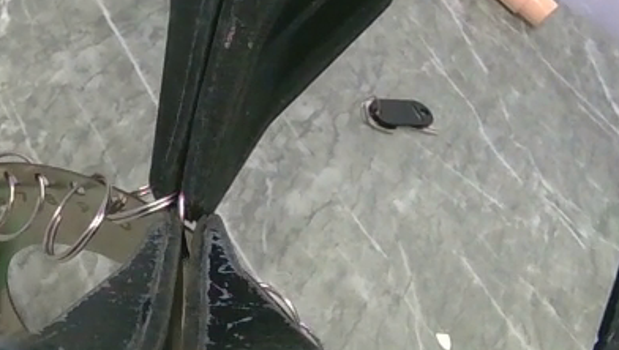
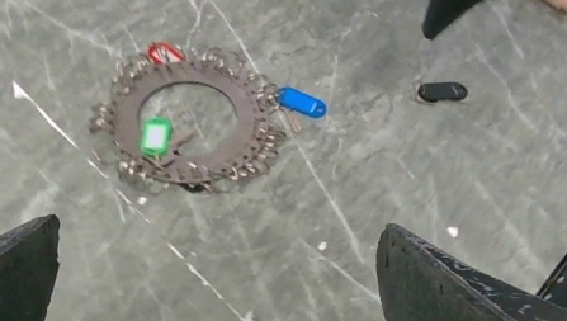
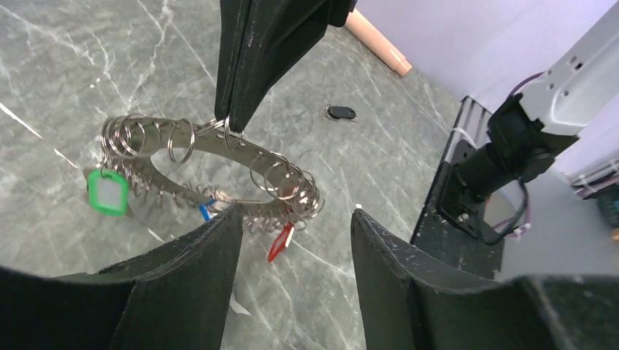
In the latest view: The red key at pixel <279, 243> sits 29 cm from the camera.
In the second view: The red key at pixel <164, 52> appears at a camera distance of 51 cm.
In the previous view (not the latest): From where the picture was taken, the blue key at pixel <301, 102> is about 50 cm away.
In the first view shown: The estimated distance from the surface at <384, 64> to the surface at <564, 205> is 15 cm.
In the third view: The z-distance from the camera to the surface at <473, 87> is 67 cm.
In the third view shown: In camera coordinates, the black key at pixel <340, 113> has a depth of 45 cm.
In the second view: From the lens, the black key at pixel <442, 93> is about 53 cm away.
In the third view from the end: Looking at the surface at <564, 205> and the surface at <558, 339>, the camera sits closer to the surface at <558, 339>.
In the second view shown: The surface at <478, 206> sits 46 cm from the camera.
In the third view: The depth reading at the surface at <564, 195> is 62 cm.
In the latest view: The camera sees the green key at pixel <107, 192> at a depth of 19 cm.
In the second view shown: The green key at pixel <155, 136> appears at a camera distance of 45 cm.
